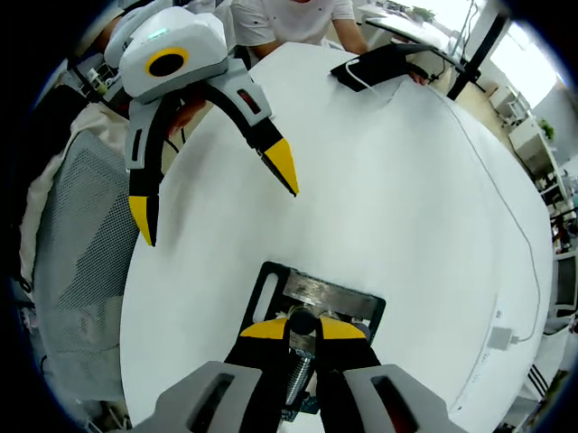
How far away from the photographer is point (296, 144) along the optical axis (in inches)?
9.02

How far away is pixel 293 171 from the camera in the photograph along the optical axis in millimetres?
152

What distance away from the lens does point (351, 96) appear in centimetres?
25.9

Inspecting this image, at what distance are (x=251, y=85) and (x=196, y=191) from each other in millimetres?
148

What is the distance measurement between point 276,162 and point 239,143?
0.121 metres

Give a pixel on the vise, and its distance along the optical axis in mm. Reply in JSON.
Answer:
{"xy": [318, 290], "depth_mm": 147}

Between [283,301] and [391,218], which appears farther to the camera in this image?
[391,218]

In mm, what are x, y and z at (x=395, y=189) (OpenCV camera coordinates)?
(122, -49, 218)

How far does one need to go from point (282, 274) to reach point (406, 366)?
20.1 centimetres

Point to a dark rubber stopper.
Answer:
(302, 321)

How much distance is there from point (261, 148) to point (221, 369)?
0.460 feet

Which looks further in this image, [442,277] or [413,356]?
[442,277]

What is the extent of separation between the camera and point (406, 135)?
0.797 feet

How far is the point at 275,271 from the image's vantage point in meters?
0.186

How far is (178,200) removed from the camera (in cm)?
20.8

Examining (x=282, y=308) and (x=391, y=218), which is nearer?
(x=282, y=308)

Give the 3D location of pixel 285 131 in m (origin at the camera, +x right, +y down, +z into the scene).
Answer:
(-0.018, -0.131, 0.234)

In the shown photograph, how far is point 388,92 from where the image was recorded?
0.887ft

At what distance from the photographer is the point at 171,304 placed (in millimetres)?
177
